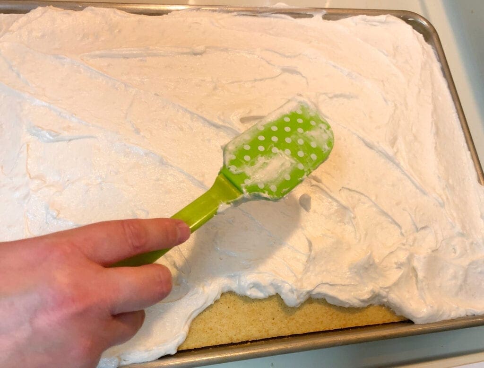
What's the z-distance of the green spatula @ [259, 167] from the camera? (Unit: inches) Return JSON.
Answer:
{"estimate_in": 14.1}
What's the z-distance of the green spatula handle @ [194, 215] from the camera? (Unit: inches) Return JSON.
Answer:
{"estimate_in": 13.4}
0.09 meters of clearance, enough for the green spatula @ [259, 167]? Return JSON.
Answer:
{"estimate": true}
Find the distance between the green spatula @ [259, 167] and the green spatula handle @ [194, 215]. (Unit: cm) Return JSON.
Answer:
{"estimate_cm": 5.5}
